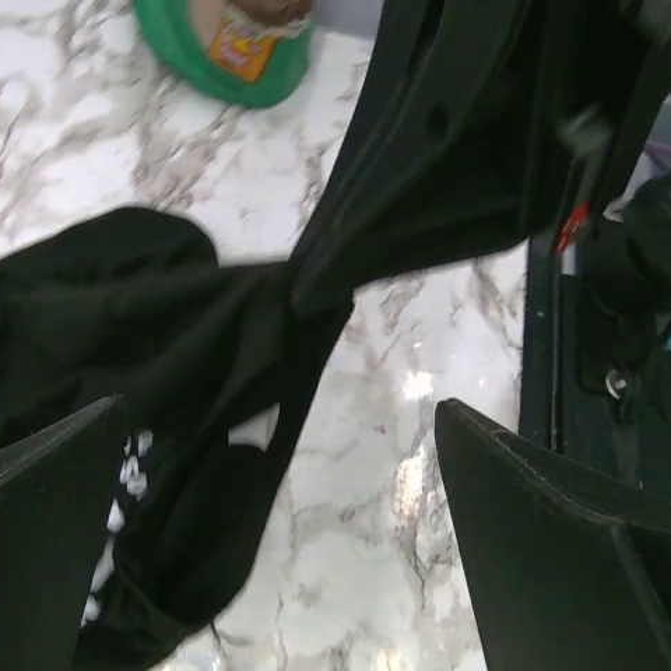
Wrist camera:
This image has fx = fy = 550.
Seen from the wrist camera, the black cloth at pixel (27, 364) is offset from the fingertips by 18.1cm to the left.
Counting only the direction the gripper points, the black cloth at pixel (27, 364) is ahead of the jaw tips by 14.5cm.
